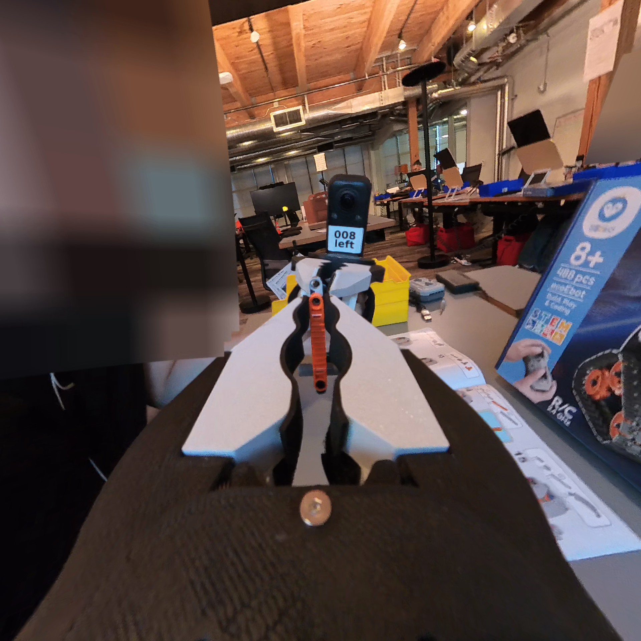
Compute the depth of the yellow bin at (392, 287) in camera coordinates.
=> Roughly 52.9 cm.
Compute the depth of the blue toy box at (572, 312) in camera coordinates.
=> Roughly 26.5 cm.
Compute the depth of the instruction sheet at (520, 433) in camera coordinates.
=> Roughly 28.0 cm.
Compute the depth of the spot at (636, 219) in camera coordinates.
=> Roughly 22.8 cm.
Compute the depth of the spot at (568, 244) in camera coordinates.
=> Roughly 28.1 cm.
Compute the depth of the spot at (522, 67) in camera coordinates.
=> Roughly 490.7 cm.
